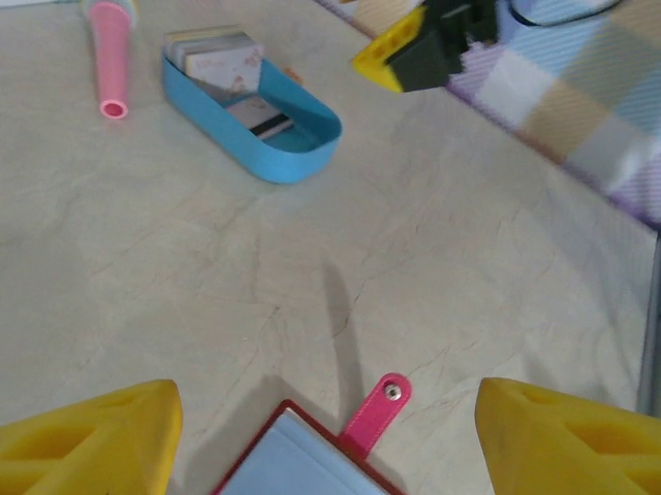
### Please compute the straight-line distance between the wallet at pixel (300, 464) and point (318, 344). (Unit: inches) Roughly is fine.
3 in

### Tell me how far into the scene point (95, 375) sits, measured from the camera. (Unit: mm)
235 mm

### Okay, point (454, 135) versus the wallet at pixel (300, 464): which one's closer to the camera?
the wallet at pixel (300, 464)

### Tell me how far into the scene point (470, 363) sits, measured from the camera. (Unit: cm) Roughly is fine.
32 cm

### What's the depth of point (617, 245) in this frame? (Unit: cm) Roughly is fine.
50 cm

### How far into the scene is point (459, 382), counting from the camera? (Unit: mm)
310 mm

